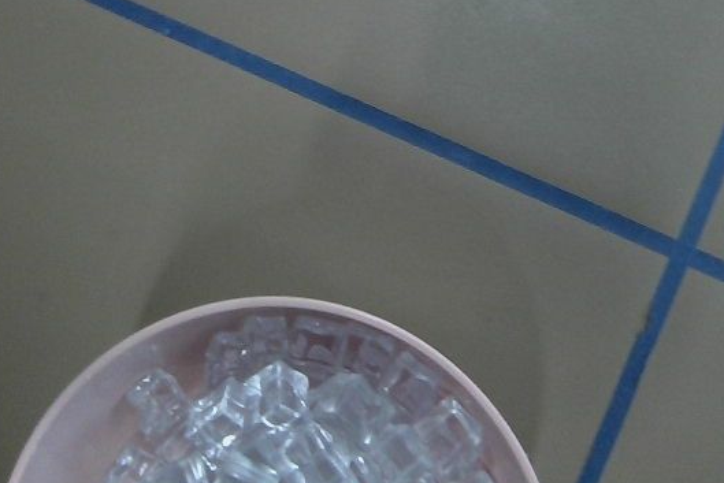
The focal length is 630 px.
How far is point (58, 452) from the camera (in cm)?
24.5
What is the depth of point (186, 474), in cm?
25.8
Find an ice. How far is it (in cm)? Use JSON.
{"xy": [449, 433], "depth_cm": 26.3}
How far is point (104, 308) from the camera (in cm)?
32.7
